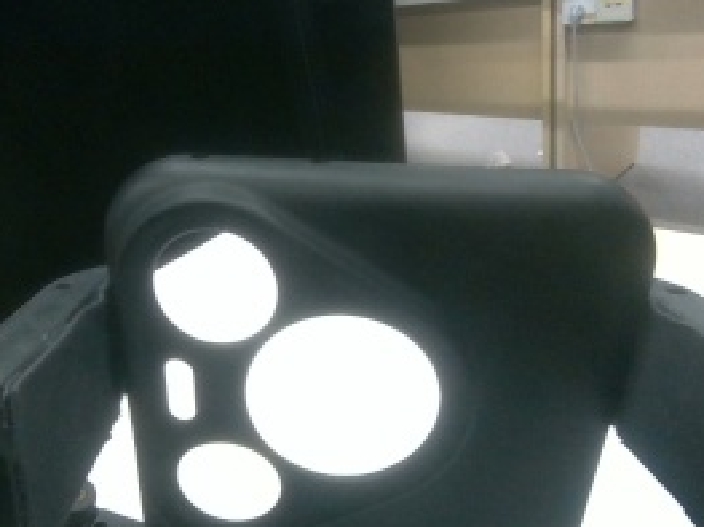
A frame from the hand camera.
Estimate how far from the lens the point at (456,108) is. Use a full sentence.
Looking through the camera, the point at (456,108) is about 185.0 cm away.
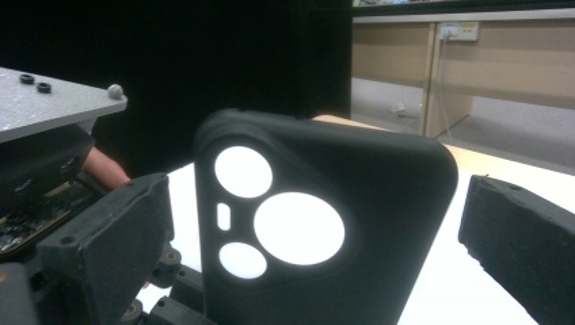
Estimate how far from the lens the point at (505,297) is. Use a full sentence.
Looking through the camera, the point at (505,297) is about 23.3 cm away.
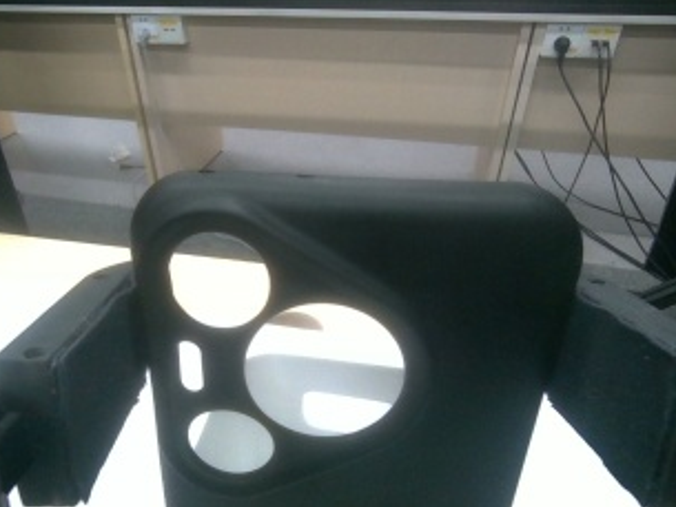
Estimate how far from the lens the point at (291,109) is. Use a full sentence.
Looking through the camera, the point at (291,109) is about 153.0 cm away.
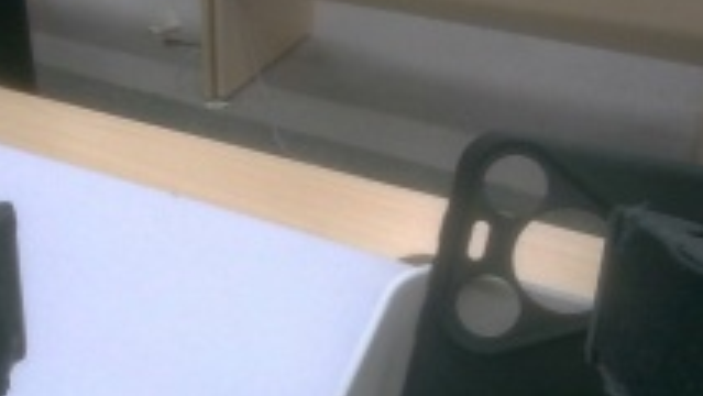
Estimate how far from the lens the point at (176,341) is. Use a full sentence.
Looking through the camera, the point at (176,341) is about 32.1 cm away.
